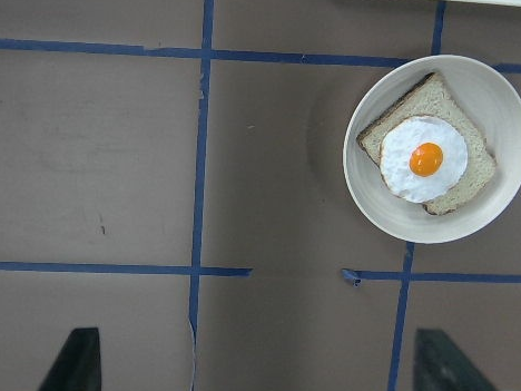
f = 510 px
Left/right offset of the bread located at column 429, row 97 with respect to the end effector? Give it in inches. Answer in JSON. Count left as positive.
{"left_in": -8.3}
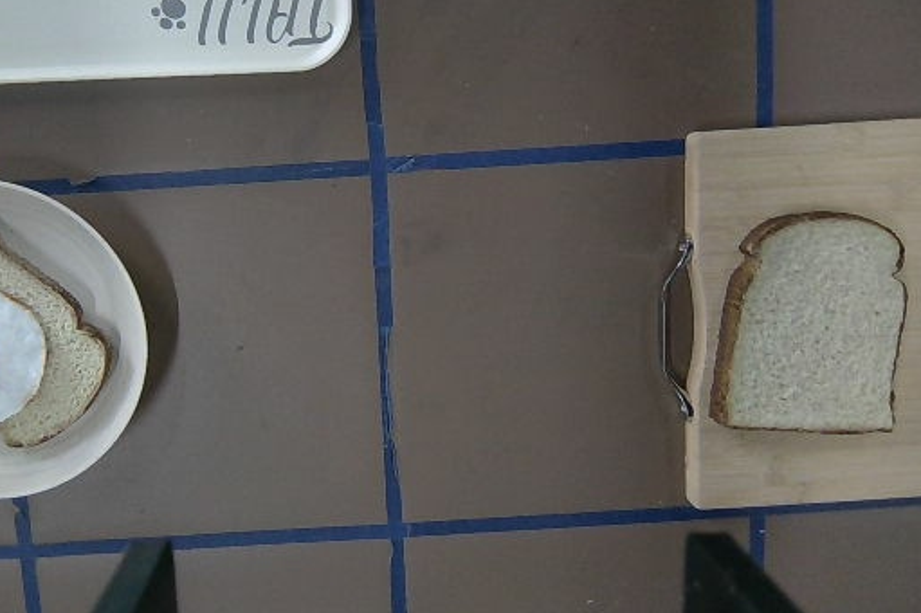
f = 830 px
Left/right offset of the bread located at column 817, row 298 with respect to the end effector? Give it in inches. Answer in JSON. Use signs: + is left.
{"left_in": -10.2}
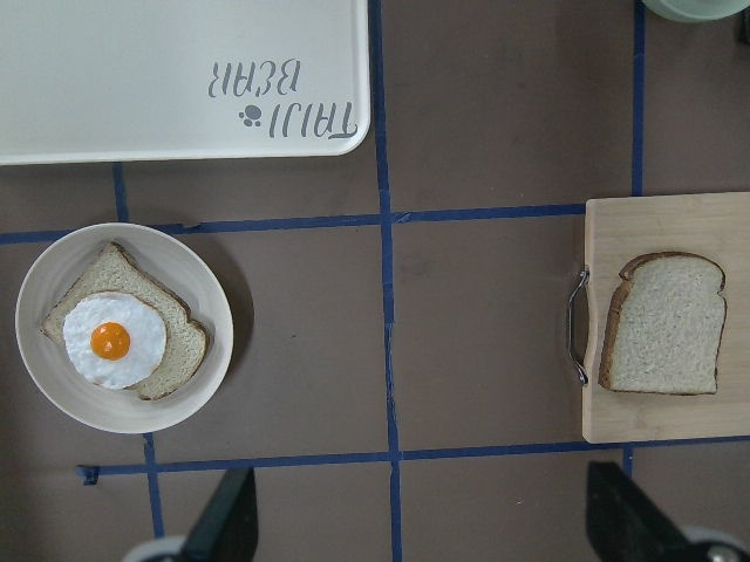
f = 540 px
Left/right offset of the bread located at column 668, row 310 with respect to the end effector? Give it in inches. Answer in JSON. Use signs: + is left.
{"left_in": -10.1}
